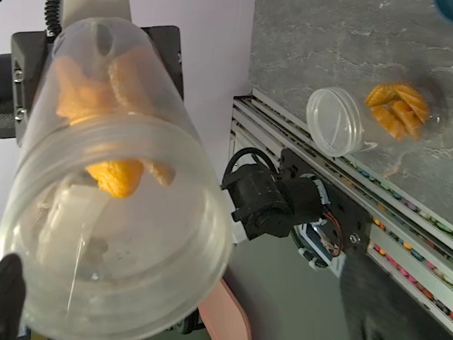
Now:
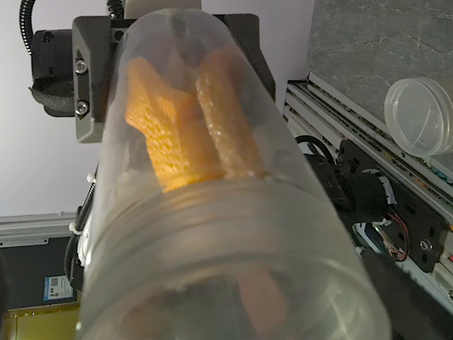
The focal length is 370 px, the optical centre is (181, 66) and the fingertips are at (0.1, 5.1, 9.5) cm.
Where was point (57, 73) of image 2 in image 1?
[1, 95]
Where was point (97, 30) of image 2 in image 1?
[32, 42]
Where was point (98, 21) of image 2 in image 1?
[34, 35]
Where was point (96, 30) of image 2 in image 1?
[31, 42]
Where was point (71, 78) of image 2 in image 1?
[12, 93]
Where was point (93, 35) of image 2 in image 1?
[28, 45]
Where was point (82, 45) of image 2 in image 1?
[19, 55]
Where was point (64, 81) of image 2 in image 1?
[7, 101]
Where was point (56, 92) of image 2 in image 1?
[0, 111]
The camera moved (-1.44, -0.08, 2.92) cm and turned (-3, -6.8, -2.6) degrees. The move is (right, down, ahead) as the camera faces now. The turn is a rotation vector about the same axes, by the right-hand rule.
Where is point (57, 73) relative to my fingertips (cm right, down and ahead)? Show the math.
Match in image 1: (1, 95)
Lens distortion: small
Corrected for the turn = (1, 95) rotated by (3, 6.8, 2.6) degrees = (52, 68)
Parallax in x = 52 - 57 = -5 px, too small to triangulate
Estimated depth ~ 27.8 cm
Right of the camera = (x - centre x) * depth / focal length = (57 - 181) * 27.8 / 370 = -9.3 cm
Down from the camera = (y - centre y) * depth / focal length = (73 - 66) * 27.8 / 370 = 0.5 cm
Offset = (right, down, depth) - fingertips = (-9.3, 0.5, 27.8) - (0.1, 5.1, 9.5) = (-9.4, -4.6, 18.3) cm
Would closing now pinch that exact spot? no
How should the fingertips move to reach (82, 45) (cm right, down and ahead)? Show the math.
Match in image 1: (19, 55)
Lens distortion: small, but non-square pixels can throw off triangulation
Estimated depth ~ 19.4 cm
Right of the camera = (x - centre x) * depth / focal length = (82 - 181) * 19.4 / 370 = -5.2 cm
Down from the camera = (y - centre y) * depth / focal length = (45 - 66) * 19.4 / 370 = -1.1 cm
Offset = (right, down, depth) - fingertips = (-5.2, -1.1, 19.4) - (0.1, 5.1, 9.5) = (-5.3, -6.2, 9.9) cm
Would closing now pinch that exact spot? no
